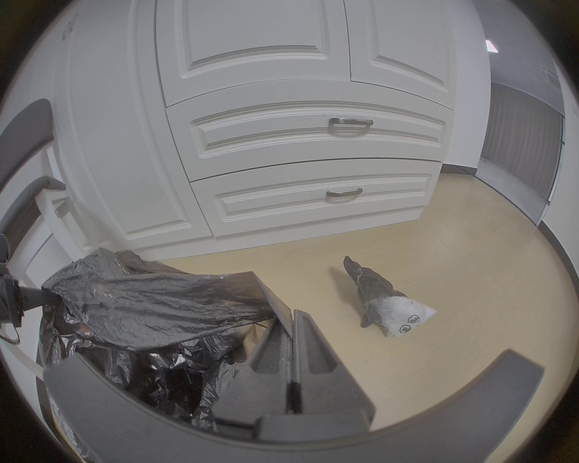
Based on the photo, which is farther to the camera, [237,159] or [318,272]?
[318,272]

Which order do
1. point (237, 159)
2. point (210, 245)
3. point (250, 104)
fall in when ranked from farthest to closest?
point (210, 245) → point (237, 159) → point (250, 104)

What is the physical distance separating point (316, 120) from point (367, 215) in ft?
1.136

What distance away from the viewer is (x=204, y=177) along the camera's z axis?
0.338 meters

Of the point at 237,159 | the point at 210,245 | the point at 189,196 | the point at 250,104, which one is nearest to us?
the point at 250,104

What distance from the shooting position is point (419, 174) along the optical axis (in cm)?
40.6

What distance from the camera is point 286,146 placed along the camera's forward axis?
0.322 meters

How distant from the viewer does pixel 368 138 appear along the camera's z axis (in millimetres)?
326

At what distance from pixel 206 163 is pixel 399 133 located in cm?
49.5

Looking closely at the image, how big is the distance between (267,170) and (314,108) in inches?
6.86

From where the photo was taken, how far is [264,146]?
316 millimetres

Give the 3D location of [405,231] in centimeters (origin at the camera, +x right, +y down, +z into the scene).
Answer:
(44.1, -0.1, 51.2)

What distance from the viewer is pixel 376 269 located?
1.348 feet

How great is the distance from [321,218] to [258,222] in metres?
0.187

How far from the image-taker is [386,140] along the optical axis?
33.0 centimetres

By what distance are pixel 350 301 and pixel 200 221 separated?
0.458m

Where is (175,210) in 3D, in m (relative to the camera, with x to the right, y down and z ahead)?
(-0.320, -0.061, 0.377)

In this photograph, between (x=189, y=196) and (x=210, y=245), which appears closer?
(x=189, y=196)

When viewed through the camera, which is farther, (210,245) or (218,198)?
(210,245)

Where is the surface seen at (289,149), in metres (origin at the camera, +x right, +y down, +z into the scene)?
(-0.001, -0.187, 0.329)

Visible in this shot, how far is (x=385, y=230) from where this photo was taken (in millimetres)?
527

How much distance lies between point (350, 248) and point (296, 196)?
0.792 feet

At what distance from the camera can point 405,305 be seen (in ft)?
0.824
